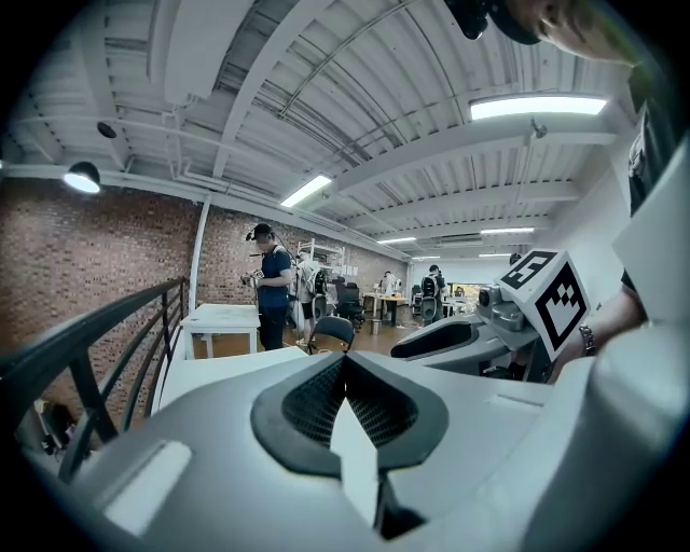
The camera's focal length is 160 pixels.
### Where along the depth axis is the spot at pixel (384, 340), counting from the camera? Round it.
11 ft.

### How much farther than the spot at pixel (276, 170) is the spot at pixel (495, 268) from the camera? Round it.
6 ft.

### Camera distance of the spot at pixel (345, 327)? Round it.
5 ft.

